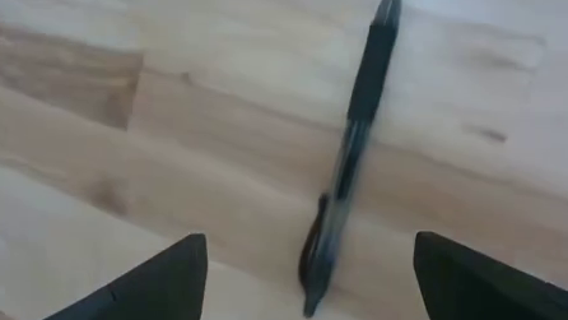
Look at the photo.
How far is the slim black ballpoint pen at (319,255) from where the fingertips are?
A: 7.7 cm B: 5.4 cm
A
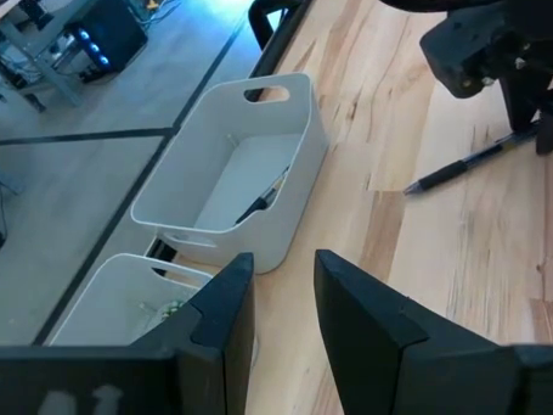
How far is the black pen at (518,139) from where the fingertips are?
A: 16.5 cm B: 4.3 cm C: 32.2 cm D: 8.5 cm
C
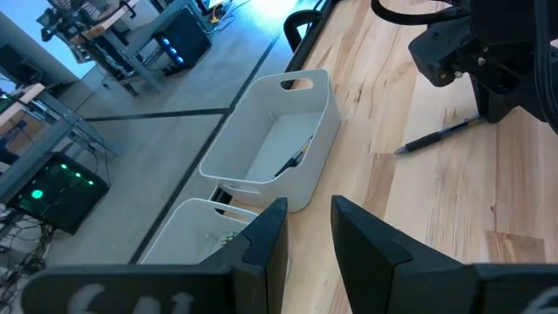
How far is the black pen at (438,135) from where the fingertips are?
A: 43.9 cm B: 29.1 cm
B
